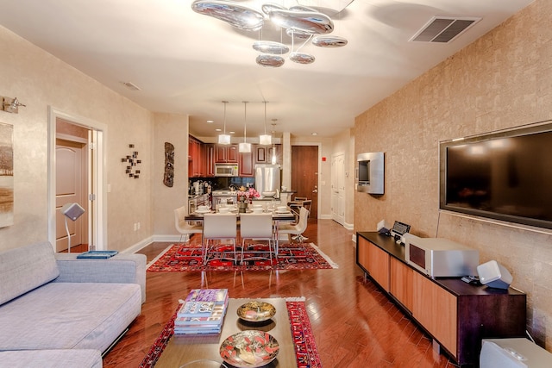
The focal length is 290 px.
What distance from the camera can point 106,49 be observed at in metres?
2.95

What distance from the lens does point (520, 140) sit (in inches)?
80.4

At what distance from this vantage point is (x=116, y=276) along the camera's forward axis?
8.71 ft

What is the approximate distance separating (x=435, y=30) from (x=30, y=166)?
3.93 meters

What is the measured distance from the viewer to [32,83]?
2863 mm

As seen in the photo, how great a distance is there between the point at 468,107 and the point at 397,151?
148 cm

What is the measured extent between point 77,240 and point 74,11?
4268 mm

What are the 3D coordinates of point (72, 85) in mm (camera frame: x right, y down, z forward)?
(-2414, -1164, 3449)

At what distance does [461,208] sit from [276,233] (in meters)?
2.79

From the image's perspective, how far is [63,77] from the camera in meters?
3.30

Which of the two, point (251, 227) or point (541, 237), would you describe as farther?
point (251, 227)

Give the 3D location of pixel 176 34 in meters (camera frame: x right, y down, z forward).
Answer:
(-0.90, -1.34, 2.63)

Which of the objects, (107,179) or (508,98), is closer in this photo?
(508,98)

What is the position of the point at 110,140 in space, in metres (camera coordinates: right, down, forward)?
(-2.46, -0.66, 4.35)

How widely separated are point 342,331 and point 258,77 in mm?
3002

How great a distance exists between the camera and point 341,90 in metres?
4.18

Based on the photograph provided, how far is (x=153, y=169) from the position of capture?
5.83 metres

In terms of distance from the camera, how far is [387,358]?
2.17 meters

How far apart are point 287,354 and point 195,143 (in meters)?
6.49

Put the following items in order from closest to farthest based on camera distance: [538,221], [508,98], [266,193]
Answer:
1. [538,221]
2. [508,98]
3. [266,193]

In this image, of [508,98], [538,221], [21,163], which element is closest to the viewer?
[538,221]

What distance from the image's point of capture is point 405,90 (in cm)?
392

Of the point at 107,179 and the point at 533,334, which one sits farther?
the point at 107,179
